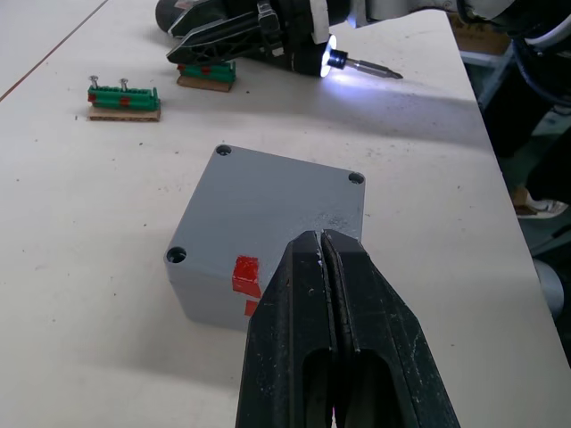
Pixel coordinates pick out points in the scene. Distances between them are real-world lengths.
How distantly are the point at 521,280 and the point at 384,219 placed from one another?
0.295ft

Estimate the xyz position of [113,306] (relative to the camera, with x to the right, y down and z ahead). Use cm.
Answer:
(-8.9, 4.8, 17.7)

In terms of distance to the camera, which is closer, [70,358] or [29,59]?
[70,358]

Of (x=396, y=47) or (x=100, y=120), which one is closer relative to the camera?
(x=100, y=120)

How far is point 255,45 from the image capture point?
265 millimetres

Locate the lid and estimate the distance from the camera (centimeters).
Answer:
(277,207), 15.7 centimeters

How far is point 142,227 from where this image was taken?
20.8 cm

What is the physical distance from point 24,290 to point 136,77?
0.644ft

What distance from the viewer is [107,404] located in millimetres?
150

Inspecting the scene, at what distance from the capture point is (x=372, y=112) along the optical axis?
0.992ft

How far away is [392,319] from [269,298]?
2.4 cm

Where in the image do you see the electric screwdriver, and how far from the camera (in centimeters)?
(295, 41), 27.8 centimeters

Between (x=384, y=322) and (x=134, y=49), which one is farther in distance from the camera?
(x=134, y=49)

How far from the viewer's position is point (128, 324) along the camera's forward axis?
0.17m

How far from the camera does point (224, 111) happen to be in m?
0.28

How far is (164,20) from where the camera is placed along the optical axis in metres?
0.33

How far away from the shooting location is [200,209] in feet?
0.50

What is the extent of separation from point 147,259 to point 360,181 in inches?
4.86

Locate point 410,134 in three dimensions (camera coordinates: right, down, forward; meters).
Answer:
(0.102, -0.065, 0.290)
